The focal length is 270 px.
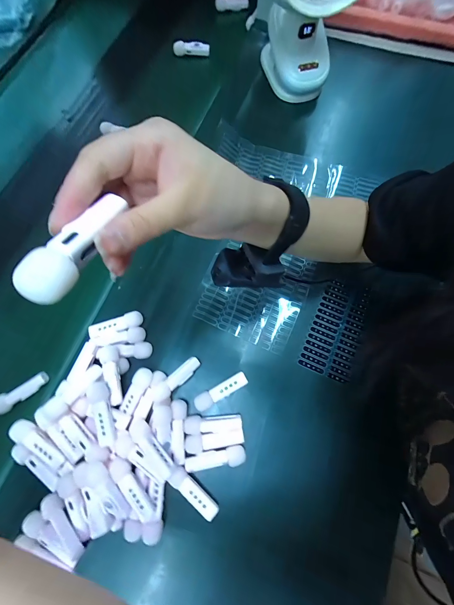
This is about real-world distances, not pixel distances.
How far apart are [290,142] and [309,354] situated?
432mm

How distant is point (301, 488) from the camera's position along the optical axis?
291 mm

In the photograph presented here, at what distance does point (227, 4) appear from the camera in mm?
530

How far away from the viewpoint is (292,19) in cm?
37.8

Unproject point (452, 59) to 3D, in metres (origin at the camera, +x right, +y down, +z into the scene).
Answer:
(0.393, -0.423, 0.469)

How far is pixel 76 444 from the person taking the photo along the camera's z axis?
273mm

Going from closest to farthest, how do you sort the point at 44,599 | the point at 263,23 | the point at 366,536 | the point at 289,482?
the point at 44,599 < the point at 366,536 < the point at 289,482 < the point at 263,23

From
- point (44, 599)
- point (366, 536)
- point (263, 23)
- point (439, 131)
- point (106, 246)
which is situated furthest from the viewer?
point (439, 131)

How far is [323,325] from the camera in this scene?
34.3 centimetres

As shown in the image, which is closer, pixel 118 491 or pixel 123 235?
pixel 123 235

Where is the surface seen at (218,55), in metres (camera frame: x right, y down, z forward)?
(-0.020, -0.614, 0.669)

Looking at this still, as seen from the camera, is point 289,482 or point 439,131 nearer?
point 289,482

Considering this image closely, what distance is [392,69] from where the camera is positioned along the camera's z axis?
1.645 feet

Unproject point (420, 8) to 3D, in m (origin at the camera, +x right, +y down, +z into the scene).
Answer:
(0.327, -0.497, 0.454)

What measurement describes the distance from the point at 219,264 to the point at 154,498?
0.245 m

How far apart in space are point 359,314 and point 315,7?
39.7 cm

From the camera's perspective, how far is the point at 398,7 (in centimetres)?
47.4

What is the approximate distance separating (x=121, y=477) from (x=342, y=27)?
2.575ft

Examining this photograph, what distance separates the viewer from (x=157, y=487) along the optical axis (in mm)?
279

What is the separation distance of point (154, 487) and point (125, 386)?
0.108 metres

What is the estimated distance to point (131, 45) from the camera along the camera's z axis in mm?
503

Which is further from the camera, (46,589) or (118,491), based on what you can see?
(118,491)

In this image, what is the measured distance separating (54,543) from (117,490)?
0.079 meters
